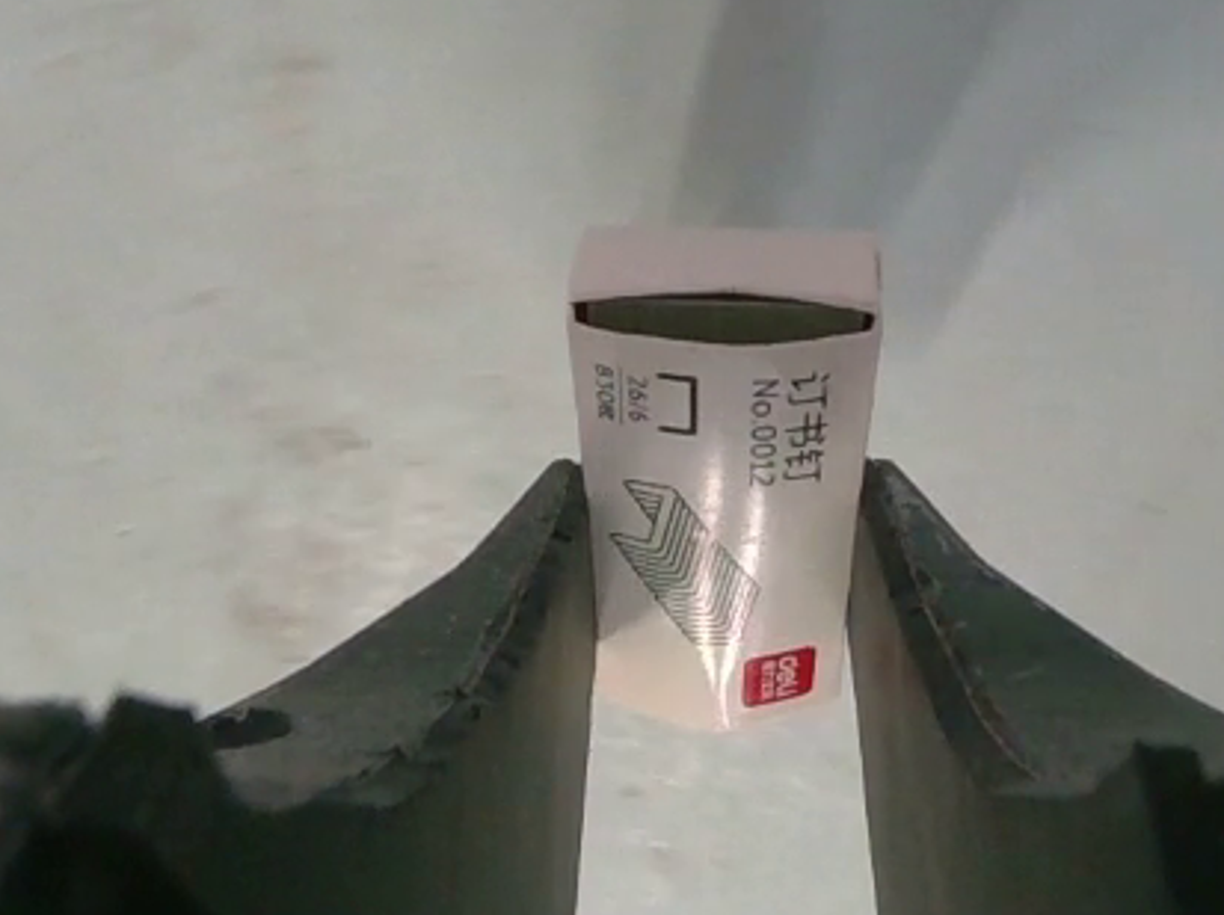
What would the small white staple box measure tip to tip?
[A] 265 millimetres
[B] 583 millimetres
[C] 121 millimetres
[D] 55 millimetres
D
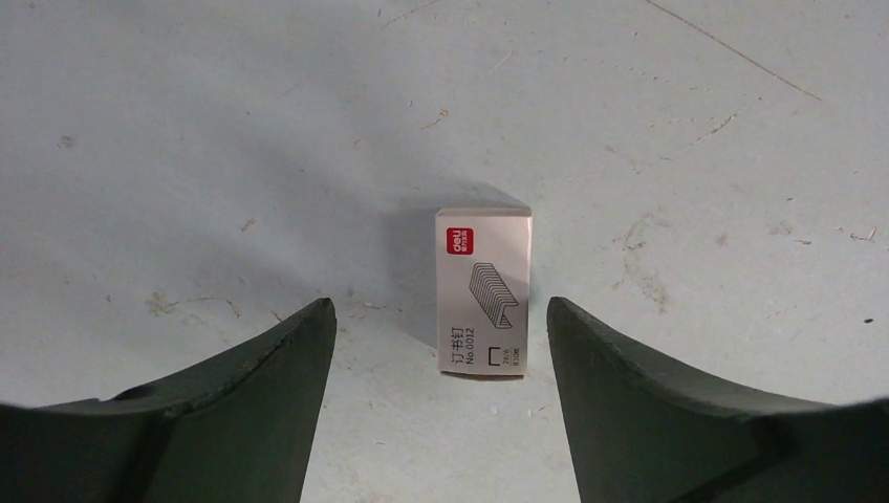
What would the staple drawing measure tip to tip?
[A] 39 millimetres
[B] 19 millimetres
B
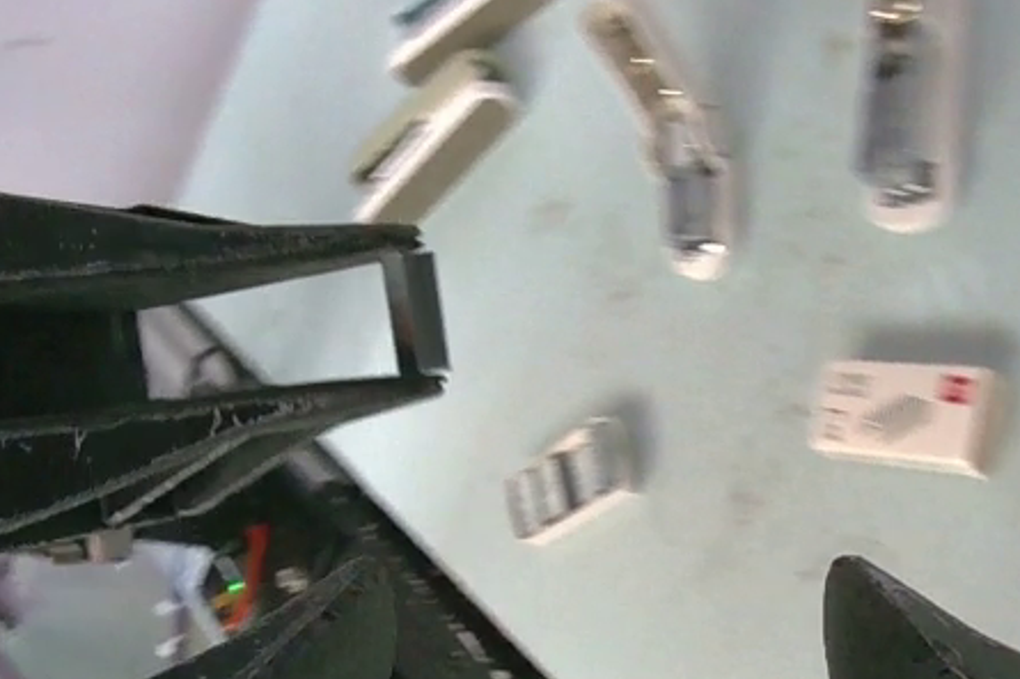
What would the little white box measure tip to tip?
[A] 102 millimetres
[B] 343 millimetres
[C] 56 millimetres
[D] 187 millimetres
C
